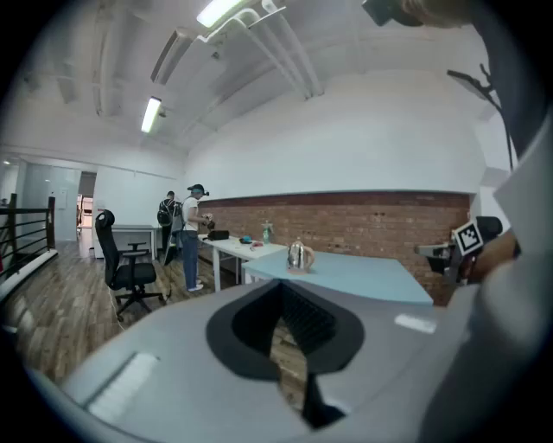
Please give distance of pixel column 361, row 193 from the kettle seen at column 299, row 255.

That's roughly 94.1 centimetres.

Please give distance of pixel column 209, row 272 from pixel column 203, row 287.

That's roughly 59.9 centimetres.

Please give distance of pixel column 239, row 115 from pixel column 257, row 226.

That's roughly 212.5 centimetres.

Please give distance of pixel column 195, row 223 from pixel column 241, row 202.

That's roughly 77.5 centimetres.

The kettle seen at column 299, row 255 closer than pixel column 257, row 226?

Yep.

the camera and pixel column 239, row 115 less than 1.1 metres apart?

Nope.

